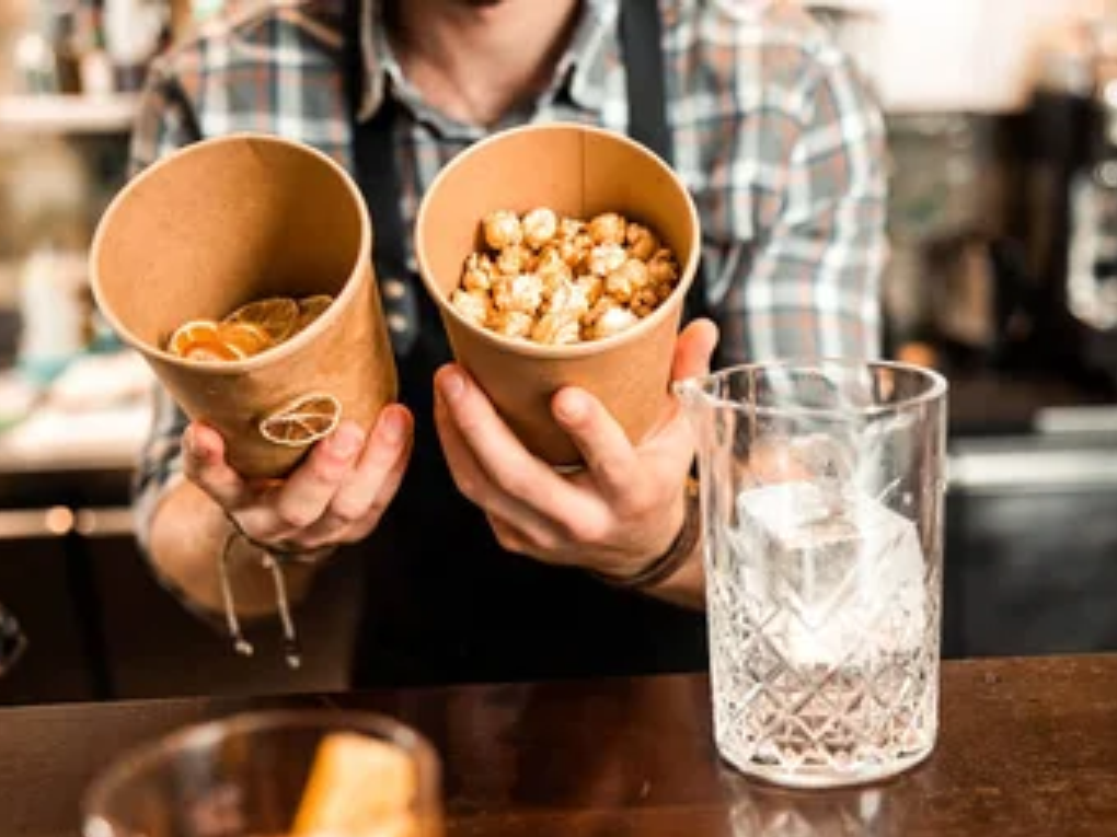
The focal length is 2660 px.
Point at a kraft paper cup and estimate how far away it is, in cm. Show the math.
Position in the image: (241, 260)
Opposite edges: (172, 155), (330, 428)
Apparent span = √((330 - 172)² + (428 - 155)²) = 315 px
Physical span ≈ 10.7 cm
Distance = focal length × physical span / apparent span = 2660 × 10.7 / 315 = 90.4 cm
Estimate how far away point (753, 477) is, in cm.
81.7
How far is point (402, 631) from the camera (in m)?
1.315
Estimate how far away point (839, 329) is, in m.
1.274
